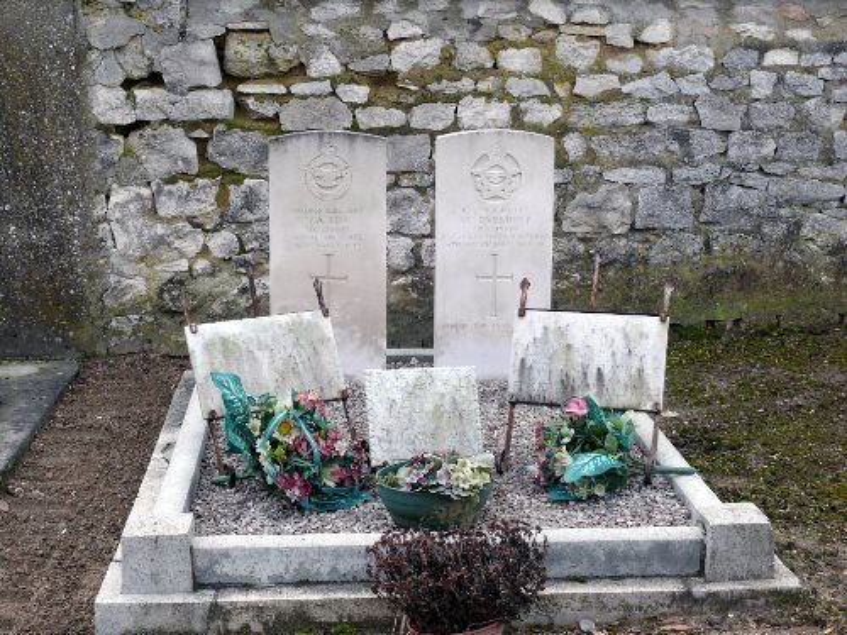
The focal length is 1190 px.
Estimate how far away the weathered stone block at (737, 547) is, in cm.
417.6
